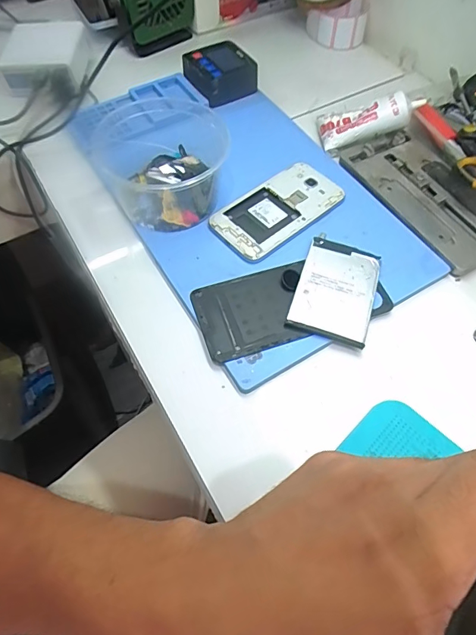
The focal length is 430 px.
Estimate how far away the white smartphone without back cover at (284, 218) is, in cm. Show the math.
Opposite edges: (226, 244), (327, 177)
True size ≈ 11.7 cm
Size in pixels = √((327 - 226)² + (244 - 177)²) = 121 px
Distance = focal length × true size / size in pixels = 430 × 11.7 / 121 = 41.6 cm
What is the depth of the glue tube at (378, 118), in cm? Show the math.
Opposite edges: (319, 136), (426, 100)
True size ≈ 12.1 cm
Size in pixels = √((426 - 319)² + (136 - 100)²) = 113 px
Distance = focal length × true size / size in pixels = 430 × 12.1 / 113 = 46.0 cm
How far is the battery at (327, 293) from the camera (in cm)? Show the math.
Opposite edges: (354, 248), (325, 337)
True size ≈ 7.9 cm
Size in pixels = √((354 - 325)² + (337 - 248)²) = 94 px
Distance = focal length × true size / size in pixels = 430 × 7.9 / 94 = 36.1 cm
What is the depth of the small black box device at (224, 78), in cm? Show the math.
Opposite edges: (190, 83), (256, 61)
True size ≈ 8.2 cm
Size in pixels = √((256 - 190)² + (83 - 61)²) = 70 px
Distance = focal length × true size / size in pixels = 430 × 8.2 / 70 = 50.4 cm
